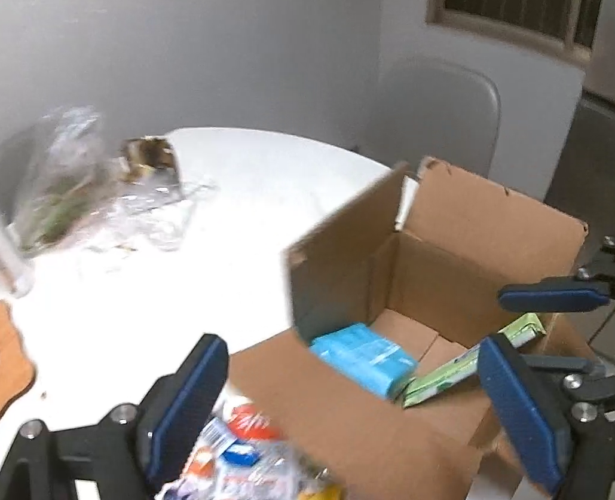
**Question:** The green packet at <452, 369> closer than 700 millimeters to the lens? True or false?
**Answer:** True.

**Question:** Could you estimate how far the open cardboard box at <386, 438> is from the camera?
**Answer:** 167 millimeters.

**Question:** Taking 400 millimeters as the threshold, is the grey chair at <434, 115> beyond it from the camera? True or false?
**Answer:** True.

**Question:** The point at <611, 451> or the white round table at <117, 312>, farther from camera?
**Answer:** The white round table at <117, 312>.

